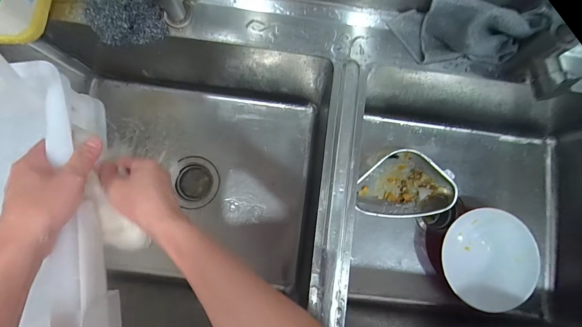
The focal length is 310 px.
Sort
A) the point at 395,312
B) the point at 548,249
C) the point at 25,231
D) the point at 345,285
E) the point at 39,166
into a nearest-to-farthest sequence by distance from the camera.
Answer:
the point at 25,231 → the point at 39,166 → the point at 345,285 → the point at 395,312 → the point at 548,249

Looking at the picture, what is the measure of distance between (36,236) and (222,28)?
1.165 feet

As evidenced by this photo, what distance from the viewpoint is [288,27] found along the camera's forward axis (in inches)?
18.29

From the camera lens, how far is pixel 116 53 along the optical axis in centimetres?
67.3

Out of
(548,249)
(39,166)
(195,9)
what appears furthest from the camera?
(548,249)

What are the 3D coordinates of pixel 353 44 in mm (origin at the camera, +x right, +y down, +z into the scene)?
(94, -180, 464)

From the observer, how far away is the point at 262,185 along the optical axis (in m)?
0.684

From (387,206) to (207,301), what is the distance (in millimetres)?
456

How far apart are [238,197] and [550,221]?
0.685 m

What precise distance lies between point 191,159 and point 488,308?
2.264ft

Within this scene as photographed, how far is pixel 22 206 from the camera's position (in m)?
0.282

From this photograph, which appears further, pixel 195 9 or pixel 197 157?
pixel 197 157

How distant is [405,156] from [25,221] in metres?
0.628

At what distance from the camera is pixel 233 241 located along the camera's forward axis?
66.2 centimetres

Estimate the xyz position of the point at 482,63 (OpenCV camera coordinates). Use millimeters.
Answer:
(288, -152, 460)

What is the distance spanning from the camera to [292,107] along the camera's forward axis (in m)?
0.693

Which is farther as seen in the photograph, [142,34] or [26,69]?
[142,34]

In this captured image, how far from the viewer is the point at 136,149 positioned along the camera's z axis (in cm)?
68.4

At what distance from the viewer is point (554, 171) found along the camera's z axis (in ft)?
2.313

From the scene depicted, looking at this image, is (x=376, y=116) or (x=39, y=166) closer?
(x=39, y=166)

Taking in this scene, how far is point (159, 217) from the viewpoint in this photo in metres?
0.347

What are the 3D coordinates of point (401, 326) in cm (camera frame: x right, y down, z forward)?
(19.7, 28.9, 56.0)

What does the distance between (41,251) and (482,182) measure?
0.776 metres
